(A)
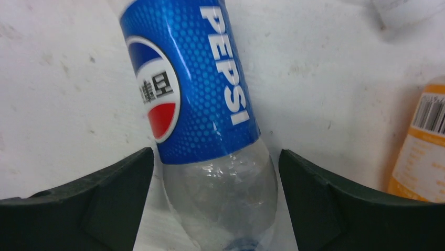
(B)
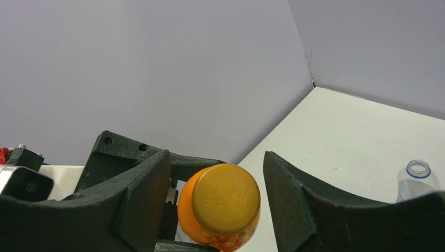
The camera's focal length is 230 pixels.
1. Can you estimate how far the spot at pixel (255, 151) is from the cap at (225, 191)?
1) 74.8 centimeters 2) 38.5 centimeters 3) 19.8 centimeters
1) 74.8 centimeters
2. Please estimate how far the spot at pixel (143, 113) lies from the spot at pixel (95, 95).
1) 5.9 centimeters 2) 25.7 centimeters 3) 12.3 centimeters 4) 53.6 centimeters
3) 12.3 centimeters
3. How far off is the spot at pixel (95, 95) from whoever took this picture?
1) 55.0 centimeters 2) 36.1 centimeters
1) 55.0 centimeters
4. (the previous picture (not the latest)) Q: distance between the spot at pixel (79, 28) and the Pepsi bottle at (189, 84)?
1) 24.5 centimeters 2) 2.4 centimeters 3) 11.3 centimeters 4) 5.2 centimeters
3) 11.3 centimeters
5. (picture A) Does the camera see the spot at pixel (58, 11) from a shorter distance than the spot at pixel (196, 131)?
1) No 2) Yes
1) No
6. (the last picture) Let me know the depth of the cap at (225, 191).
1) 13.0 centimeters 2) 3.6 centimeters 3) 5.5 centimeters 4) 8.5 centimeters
1) 13.0 centimeters
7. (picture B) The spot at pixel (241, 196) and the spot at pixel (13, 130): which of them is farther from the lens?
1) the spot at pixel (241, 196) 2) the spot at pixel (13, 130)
2) the spot at pixel (13, 130)
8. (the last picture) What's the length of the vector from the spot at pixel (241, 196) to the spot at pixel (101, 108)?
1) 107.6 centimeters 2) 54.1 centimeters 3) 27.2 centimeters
2) 54.1 centimeters
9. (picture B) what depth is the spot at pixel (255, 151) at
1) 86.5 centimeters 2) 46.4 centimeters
1) 86.5 centimeters
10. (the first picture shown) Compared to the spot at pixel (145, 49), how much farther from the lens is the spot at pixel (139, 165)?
2.2 centimeters.
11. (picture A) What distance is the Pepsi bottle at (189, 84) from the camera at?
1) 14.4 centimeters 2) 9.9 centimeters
2) 9.9 centimeters
